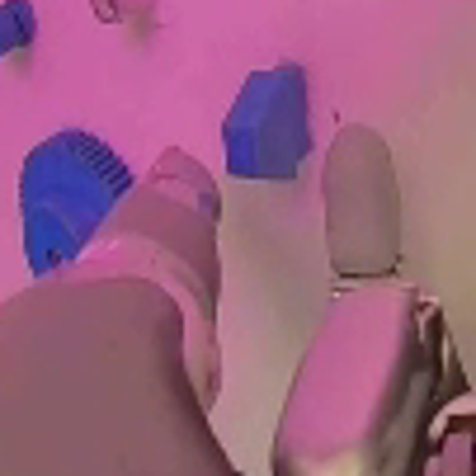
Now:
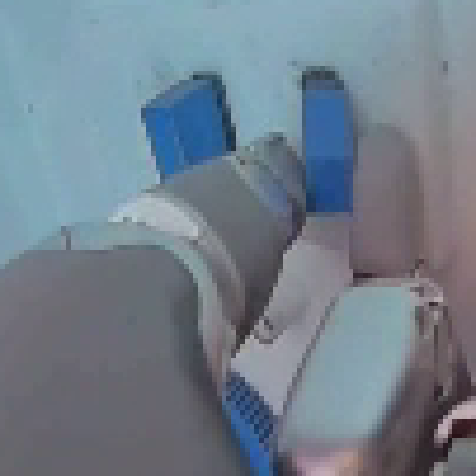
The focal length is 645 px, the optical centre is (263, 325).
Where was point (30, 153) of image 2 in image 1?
out of view
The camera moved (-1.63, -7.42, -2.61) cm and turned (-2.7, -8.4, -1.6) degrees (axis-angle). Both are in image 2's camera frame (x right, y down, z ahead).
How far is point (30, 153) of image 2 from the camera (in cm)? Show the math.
In image 1: out of view, so can't triangulate
Depth by eye ~ 25.4 cm
